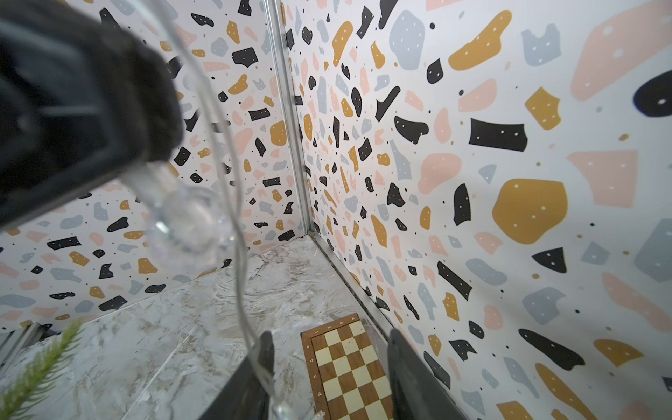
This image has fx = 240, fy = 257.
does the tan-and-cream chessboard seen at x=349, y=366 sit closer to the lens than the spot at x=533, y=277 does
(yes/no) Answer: no
